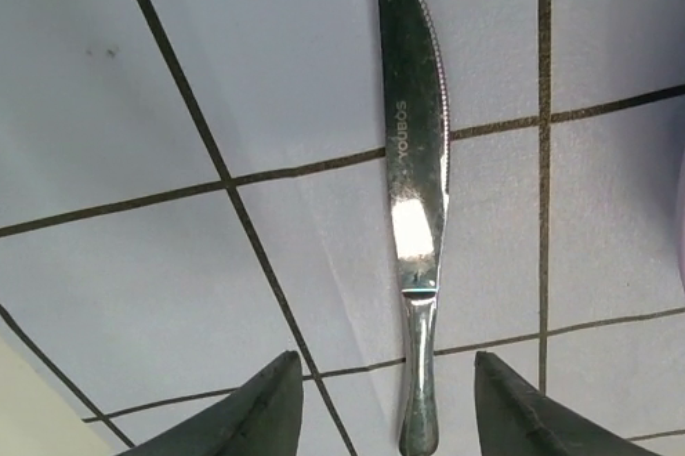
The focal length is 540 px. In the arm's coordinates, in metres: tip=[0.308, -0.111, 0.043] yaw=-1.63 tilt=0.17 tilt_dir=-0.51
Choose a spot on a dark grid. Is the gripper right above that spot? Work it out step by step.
Dark grid: pixel (546, 118)
Spot straight below the gripper: (380, 294)
Offset right in the image ≈ 0.043 m
Offset up in the image ≈ 0.058 m
Image right, in the arm's axes = (cos(yaw), sin(yaw)) = (cos(-1.63), sin(-1.63)) = (-0.059, -0.998)
Image up, in the arm's axes = (-sin(yaw), cos(yaw)) = (0.998, -0.059)
Move = offset right × image right + offset up × image up = 0.043 × (-0.059, -0.998) + 0.058 × (0.998, -0.059) = (0.055, -0.046) m
Goal = tip + move = (0.308, -0.111) + (0.055, -0.046) = (0.363, -0.157) m
Distance to move = √(0.055² + (-0.046)²) = 0.072 m
Lined up (within 0.02 m)? 0.072 ≥ 0.02, so no
